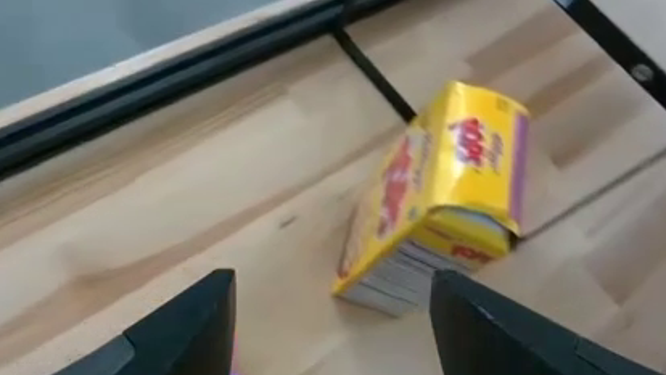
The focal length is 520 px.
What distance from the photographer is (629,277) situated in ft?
1.221

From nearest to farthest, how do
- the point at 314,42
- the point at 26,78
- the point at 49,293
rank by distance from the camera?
the point at 49,293 → the point at 314,42 → the point at 26,78

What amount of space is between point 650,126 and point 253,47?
0.334 meters

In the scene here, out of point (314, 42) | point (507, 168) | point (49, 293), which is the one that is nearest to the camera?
point (507, 168)

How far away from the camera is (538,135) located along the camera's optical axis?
411mm

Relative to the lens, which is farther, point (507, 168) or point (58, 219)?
point (58, 219)

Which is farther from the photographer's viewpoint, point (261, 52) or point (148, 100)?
point (261, 52)

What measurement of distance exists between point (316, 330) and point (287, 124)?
0.139 m

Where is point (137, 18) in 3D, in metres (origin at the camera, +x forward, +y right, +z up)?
(1.434, -0.550, 0.474)

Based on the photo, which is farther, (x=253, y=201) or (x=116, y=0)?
(x=116, y=0)

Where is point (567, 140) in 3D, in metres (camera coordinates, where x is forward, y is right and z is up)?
(0.417, 0.179, 0.036)

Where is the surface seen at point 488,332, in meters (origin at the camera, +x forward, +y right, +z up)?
(0.083, 0.024, -0.023)

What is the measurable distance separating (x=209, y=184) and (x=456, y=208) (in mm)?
167

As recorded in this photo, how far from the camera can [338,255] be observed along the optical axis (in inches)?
12.60

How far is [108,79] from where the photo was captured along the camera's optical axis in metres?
0.319

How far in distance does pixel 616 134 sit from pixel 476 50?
0.130 meters

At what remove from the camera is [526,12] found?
476mm

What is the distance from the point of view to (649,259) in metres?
0.385

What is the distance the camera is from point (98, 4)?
142.1cm

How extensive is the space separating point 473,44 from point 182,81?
9.50 inches

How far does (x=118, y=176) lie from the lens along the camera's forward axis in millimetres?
303

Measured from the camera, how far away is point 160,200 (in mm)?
304

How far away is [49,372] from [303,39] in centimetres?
27.2
